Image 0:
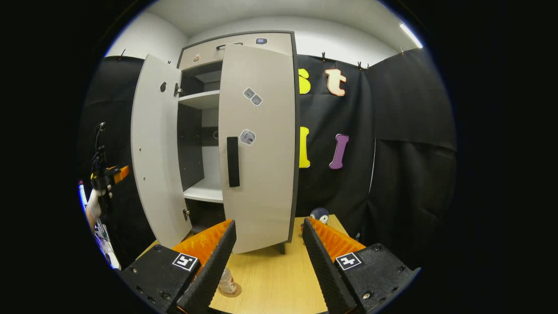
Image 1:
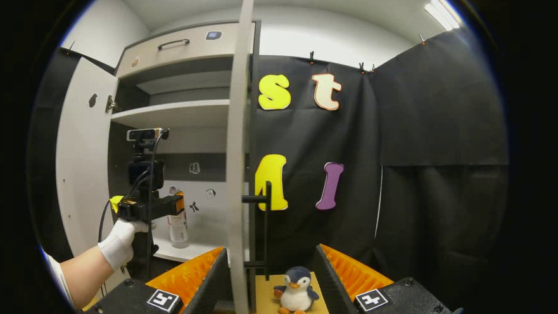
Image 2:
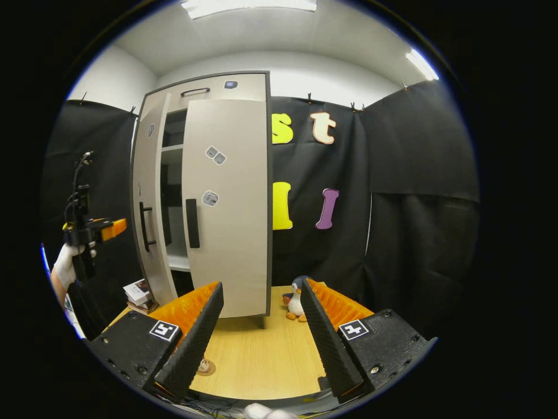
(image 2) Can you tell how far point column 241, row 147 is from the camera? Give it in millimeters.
446

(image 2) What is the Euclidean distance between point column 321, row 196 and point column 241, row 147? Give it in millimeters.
698

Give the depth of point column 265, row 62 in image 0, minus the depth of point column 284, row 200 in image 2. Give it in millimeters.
-577

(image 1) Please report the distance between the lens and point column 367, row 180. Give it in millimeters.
999

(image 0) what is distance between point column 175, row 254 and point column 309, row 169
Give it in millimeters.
1012

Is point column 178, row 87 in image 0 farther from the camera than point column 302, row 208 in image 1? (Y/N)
N

